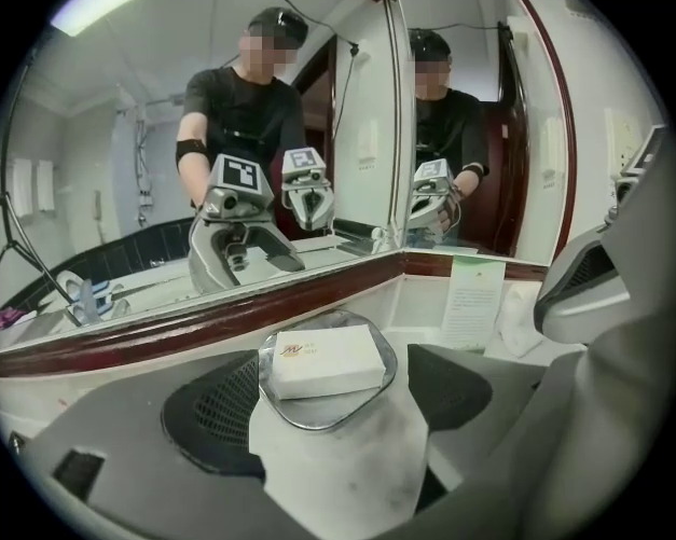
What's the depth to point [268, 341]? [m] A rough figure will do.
0.13 m.
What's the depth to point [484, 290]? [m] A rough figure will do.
0.18 m.
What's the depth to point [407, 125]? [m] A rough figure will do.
0.15 m.
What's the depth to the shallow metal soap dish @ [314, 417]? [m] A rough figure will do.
0.08 m.
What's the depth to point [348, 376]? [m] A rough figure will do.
0.09 m.
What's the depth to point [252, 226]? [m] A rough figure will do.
0.21 m.
